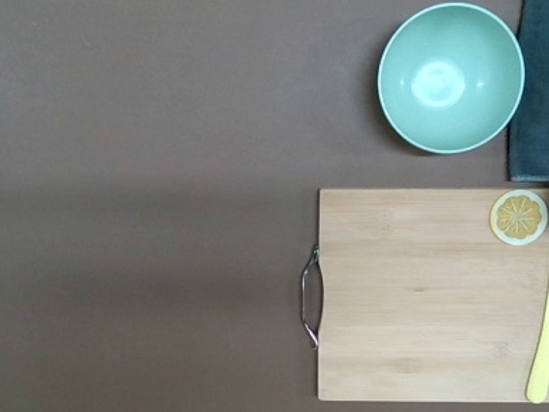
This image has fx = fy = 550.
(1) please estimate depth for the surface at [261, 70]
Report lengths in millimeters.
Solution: 562 mm
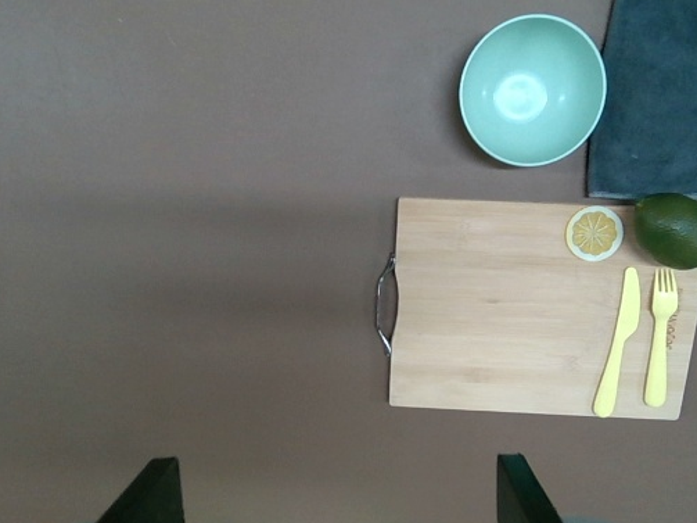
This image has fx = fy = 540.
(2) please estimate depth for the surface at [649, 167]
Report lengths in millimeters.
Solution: 533 mm
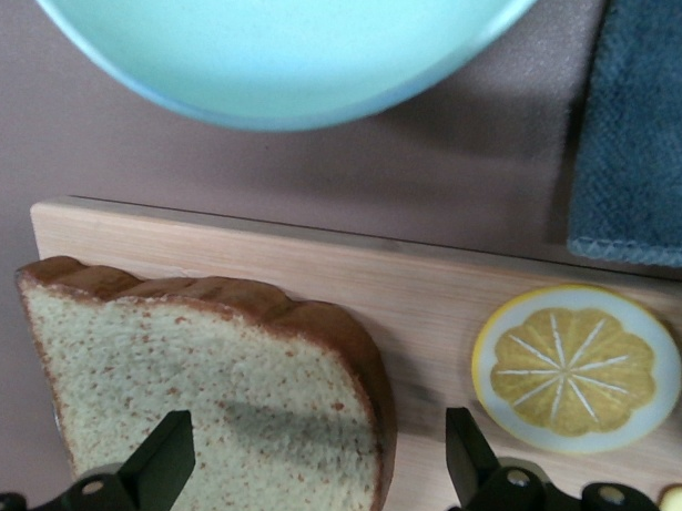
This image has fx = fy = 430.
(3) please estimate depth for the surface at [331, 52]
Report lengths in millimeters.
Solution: 113 mm
